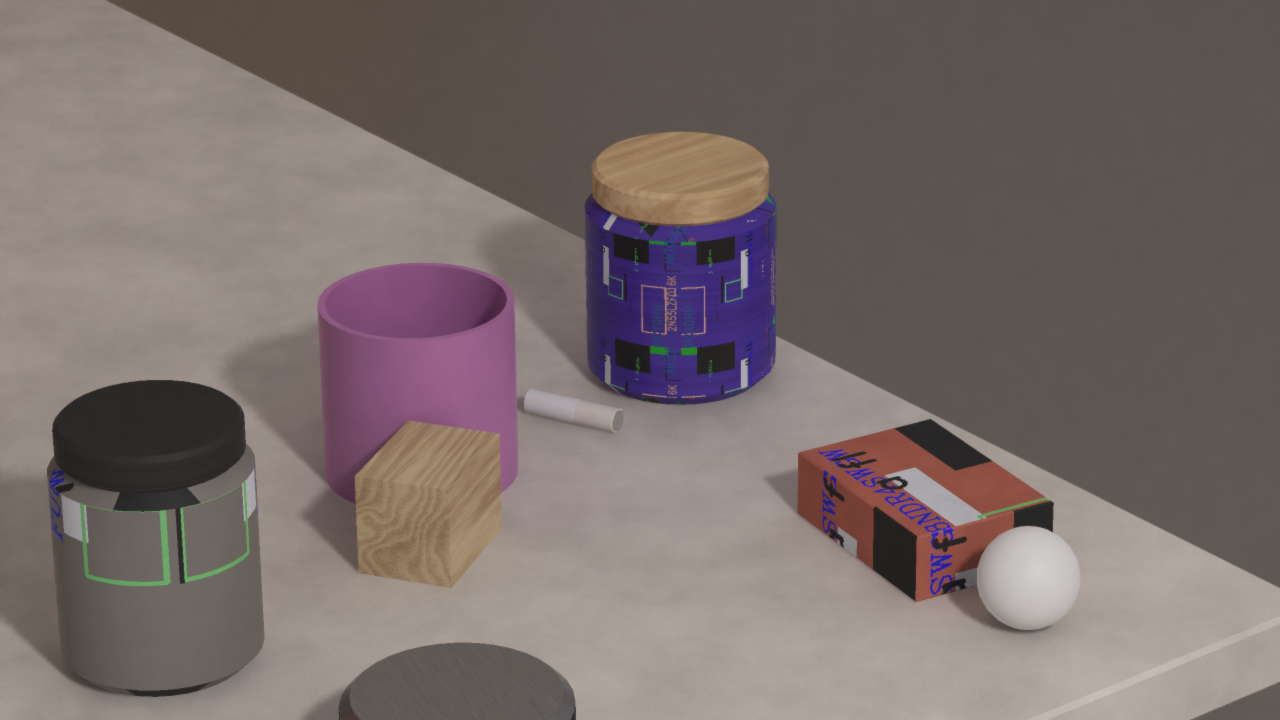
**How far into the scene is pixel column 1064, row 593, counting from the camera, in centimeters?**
160 centimetres

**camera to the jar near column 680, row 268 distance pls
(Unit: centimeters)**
178 centimetres

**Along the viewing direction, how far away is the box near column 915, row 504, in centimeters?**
166 centimetres

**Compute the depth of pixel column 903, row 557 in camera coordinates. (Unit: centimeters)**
164 centimetres

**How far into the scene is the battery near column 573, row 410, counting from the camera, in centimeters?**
179 centimetres

